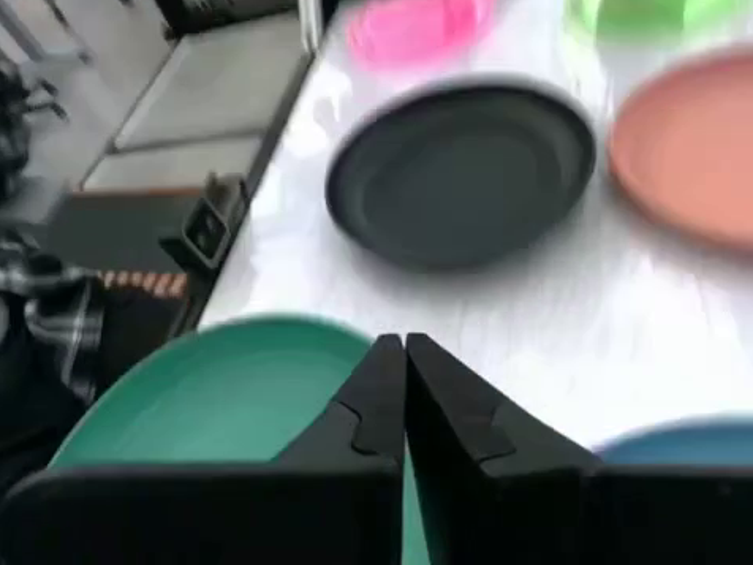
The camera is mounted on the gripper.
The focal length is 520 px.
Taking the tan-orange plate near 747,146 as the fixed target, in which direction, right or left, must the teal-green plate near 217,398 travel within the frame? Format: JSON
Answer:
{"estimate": "right"}
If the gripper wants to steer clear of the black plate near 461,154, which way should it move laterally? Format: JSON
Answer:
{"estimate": "left"}
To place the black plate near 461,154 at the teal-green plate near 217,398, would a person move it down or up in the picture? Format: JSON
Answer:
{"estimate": "down"}
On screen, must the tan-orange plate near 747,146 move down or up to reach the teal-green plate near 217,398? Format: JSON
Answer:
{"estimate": "down"}
